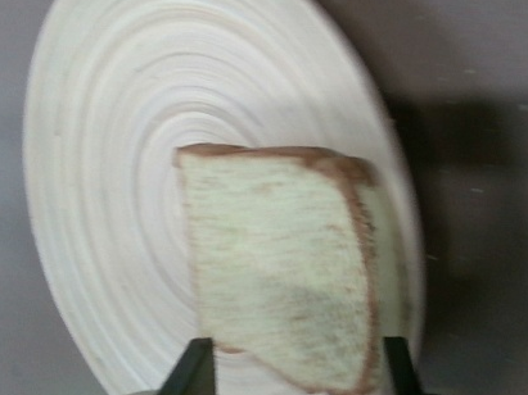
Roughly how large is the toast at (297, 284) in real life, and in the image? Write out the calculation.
Physical span ≈ 11.1 cm
Edge pixels: (278, 148), (314, 393)
Apparent span = √((314 - 278)² + (393 - 148)²) = 248 px
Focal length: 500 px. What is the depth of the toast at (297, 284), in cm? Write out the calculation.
Distance = focal length × physical span / apparent span = 500 × 11.1 / 248 = 22.4 cm
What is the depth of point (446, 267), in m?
0.228
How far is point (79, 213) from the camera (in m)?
0.348
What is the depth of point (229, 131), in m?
0.267
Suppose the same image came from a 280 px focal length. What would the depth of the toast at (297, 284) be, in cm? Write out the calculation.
Distance = focal length × physical span / apparent span = 280 × 11.1 / 248 = 12.5 cm
